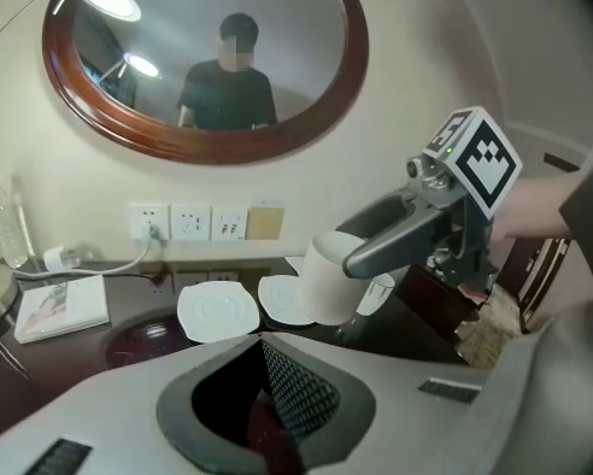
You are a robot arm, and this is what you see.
The spot at pixel <236, 220> is how far from the spot at pixel <136, 177> (millimetres)? No need to be exact. Answer in JSON. Answer: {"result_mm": 251}
Give me the direct distance from the spot at pixel <165, 192> to the spot at pixel <368, 169>. Give it in millimetres. No need to be exact. Answer in JSON. Answer: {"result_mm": 605}
What's the distance to the spot at pixel <406, 246> from the camera position (millimetres)? No need to be exact. Answer in JSON. Answer: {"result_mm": 148}
From where this photo was taken, how far away is the spot at pixel <368, 169> (millimetres)? No need to be exact. Answer in JSON. Answer: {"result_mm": 595}
The spot at pixel <165, 192> is less than 220 millimeters from camera, true? Answer in JSON. Answer: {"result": false}
Give me the range from the camera to the spot at pixel <236, 220>. Give it in millimetres. No need to be exact. Answer in JSON. Answer: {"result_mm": 433}
